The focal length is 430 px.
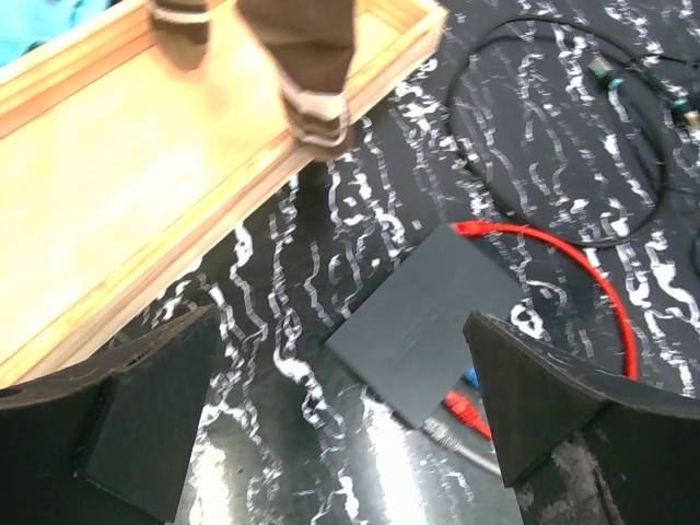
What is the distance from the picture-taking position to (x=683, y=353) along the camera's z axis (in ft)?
1.32

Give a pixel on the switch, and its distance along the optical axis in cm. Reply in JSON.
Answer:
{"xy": [426, 317], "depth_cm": 35.9}

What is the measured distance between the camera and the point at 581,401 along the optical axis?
0.264 feet

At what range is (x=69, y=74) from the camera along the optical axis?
40.8cm

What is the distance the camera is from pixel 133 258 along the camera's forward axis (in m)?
0.32

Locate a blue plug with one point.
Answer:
(471,377)

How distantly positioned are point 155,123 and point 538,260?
0.41m

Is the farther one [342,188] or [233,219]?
[342,188]

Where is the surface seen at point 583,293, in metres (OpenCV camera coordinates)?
(0.226, 0.027, 0.413)

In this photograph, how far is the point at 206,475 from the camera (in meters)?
0.32

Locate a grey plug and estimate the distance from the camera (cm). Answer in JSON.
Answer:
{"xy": [454, 438], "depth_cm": 35.0}

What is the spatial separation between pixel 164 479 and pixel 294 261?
0.29 metres

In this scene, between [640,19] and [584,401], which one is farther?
[640,19]

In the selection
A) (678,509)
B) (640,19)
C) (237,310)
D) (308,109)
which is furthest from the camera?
(640,19)

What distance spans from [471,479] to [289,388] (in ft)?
0.54

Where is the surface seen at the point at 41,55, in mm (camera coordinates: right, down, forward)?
(-281, -191, 382)

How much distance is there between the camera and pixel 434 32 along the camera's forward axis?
18.46 inches

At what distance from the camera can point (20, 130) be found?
0.40m

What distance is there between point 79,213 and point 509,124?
45.1 cm

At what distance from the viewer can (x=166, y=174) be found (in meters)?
0.40
